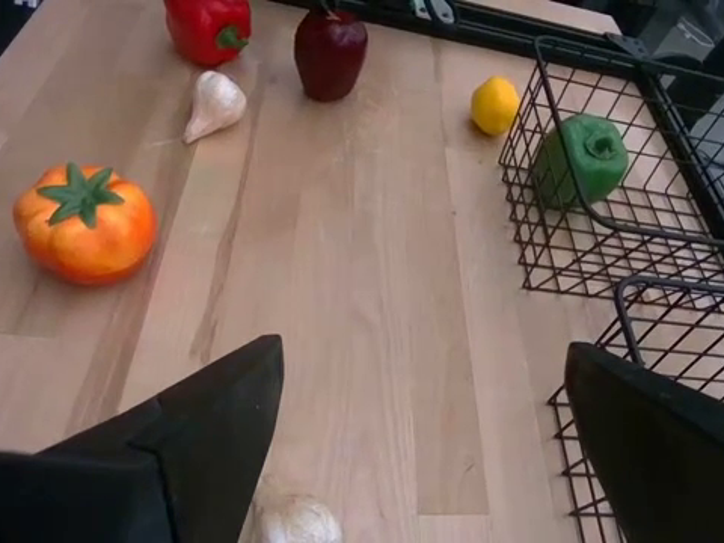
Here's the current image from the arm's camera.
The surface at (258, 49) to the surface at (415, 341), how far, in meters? My estimate is 0.373 m.
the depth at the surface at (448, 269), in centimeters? I'd say 41.3 cm.
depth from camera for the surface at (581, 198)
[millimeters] The camera is 313 mm from the surface at (581, 198).
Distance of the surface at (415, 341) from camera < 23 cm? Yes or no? no
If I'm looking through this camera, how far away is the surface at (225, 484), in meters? 0.077 m.
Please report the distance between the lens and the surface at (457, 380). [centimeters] It's roughly 35.5 cm from the lens.
